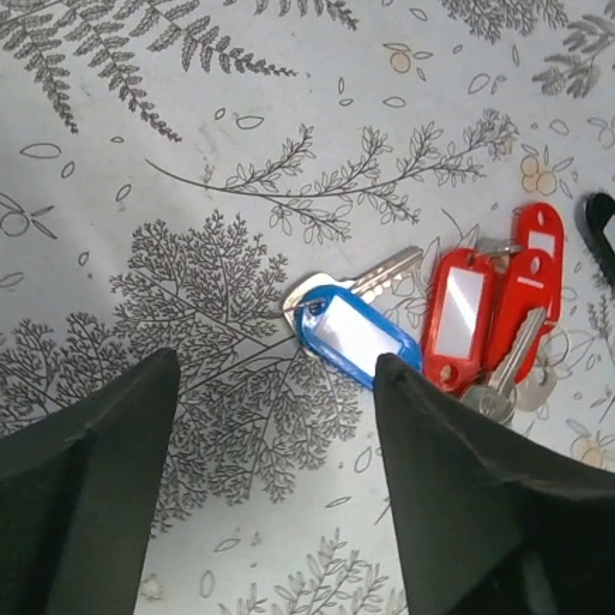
remaining stroke from the gripper tips to the red tag at column 540, row 230 ... 6.3 cm
the red-tagged key at column 463, row 295 left/right of gripper ... right
fingertip approach offset of the blue tag at column 340, row 326 ... 2.0 cm
the red-tagged key at column 463, row 295 camera depth ... 18.5 cm
